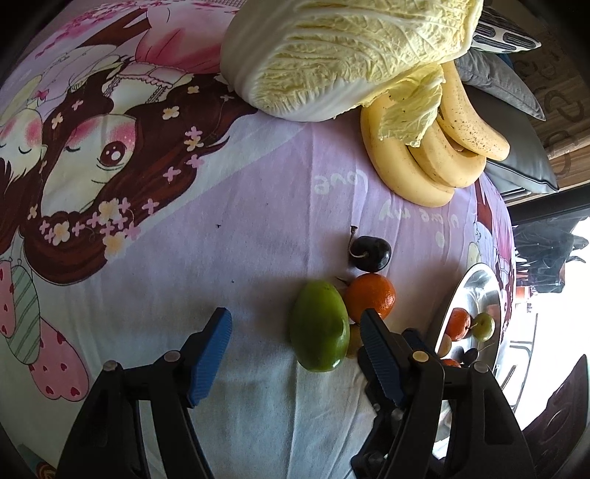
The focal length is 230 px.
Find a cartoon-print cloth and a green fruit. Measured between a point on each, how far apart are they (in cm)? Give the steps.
Cartoon-print cloth: pixel (154, 202), depth ≈ 11.5 cm
Green fruit: pixel (318, 320), depth ≈ 12.2 cm
Difference across the image ≈ 11.9 cm
Depth difference = 12.2 - 11.5 = 0.7 cm
Total distance = sqrt(difference across the image^2 + depth difference^2) = sqrt(11.9^2 + 0.7^2) = 11.9 cm
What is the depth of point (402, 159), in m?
0.161
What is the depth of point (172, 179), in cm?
12.1
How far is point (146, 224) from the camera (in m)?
0.112
